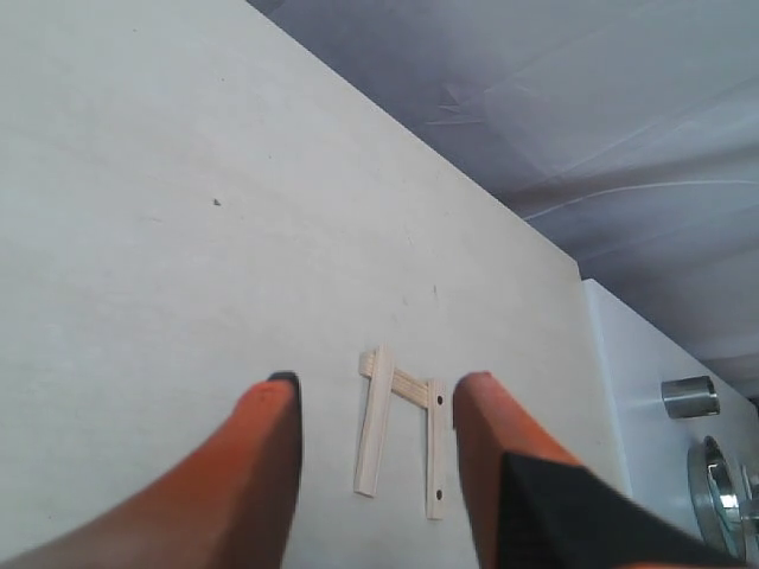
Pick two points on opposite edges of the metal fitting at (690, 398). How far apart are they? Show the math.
True span ≈ 7.2 cm
Opposite edges: (687, 379), (693, 417)
Apparent span = √((693 − 687)² + (417 − 379)²) = 38 px
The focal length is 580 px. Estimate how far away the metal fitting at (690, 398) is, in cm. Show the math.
Depth = focal length × true span ÷ apparent span = 580 × 7.2 ÷ 38 = 109.9 cm
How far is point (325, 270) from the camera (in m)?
0.463
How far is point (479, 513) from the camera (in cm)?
10.2
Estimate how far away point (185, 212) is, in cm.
37.2
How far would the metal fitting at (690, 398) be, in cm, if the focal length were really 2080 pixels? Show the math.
Depth = focal length × true span ÷ apparent span = 2080 × 7.2 ÷ 38 = 394.1 cm
